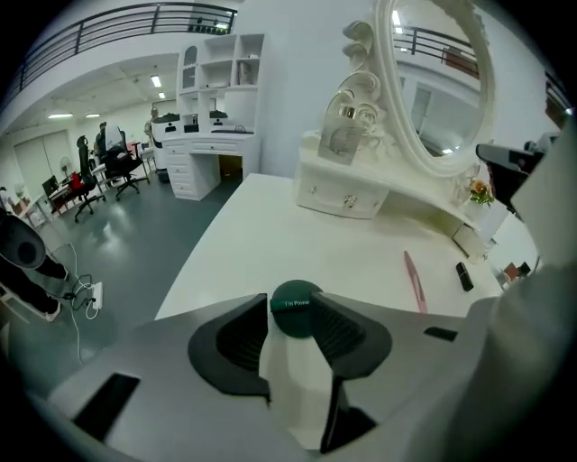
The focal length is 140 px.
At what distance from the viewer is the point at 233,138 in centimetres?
102.7

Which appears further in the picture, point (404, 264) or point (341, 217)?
point (341, 217)

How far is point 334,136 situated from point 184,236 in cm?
138.1

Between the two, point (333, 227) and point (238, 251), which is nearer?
point (238, 251)

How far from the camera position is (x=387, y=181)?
19.5 centimetres

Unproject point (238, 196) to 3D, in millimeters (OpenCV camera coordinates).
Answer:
(-96, -65, 259)

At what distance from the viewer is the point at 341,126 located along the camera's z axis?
174 mm

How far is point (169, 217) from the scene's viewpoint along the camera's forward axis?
1.22m

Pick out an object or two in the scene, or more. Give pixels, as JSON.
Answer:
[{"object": "round green jar", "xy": [297, 297]}]

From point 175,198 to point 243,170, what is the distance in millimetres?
1078

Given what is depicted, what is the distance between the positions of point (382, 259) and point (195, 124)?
2.13m

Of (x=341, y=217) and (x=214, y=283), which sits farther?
(x=341, y=217)

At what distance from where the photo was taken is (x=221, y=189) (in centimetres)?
176.0

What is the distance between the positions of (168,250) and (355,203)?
4.532ft

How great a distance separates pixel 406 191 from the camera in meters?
0.20

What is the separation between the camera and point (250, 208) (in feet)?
0.76

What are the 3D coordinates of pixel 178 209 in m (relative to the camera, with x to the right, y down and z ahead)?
(-1.255, -0.222, 1.325)

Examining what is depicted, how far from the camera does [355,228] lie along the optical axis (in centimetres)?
23.3
